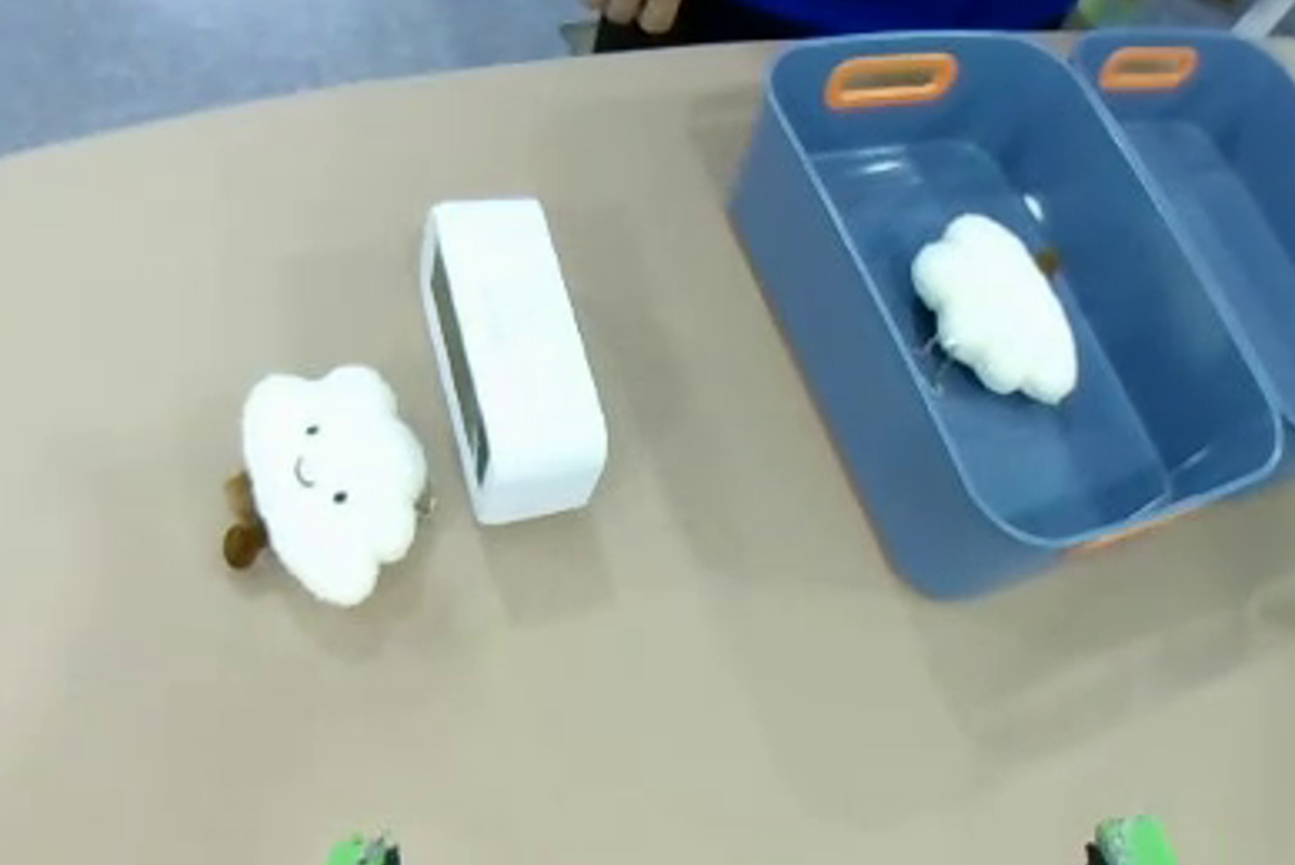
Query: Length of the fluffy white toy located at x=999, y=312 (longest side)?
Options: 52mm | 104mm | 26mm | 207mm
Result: 104mm
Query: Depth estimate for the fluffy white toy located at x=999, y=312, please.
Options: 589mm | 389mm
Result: 589mm
